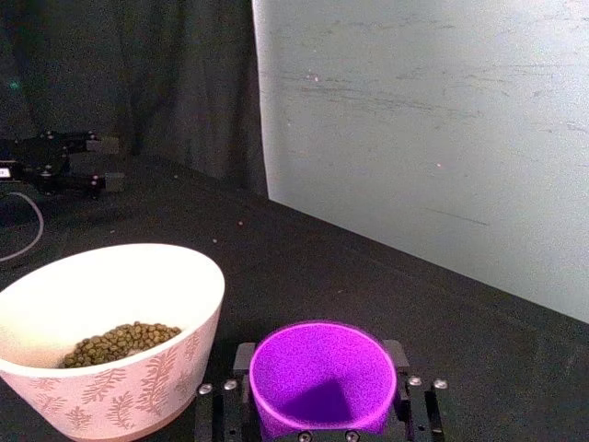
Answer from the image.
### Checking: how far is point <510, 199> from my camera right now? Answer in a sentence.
Point <510, 199> lies at roughly 61.0cm from the camera.

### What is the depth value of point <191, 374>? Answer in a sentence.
Point <191, 374> is at a depth of 21.2cm.

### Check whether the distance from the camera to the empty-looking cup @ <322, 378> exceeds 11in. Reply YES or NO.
NO.

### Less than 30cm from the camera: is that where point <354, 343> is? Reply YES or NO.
YES.

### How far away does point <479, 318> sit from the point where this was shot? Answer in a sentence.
The z-distance from the camera to point <479, 318> is 32.8cm.

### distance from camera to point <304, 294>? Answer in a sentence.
Measured from the camera, point <304, 294> is 36.8cm away.

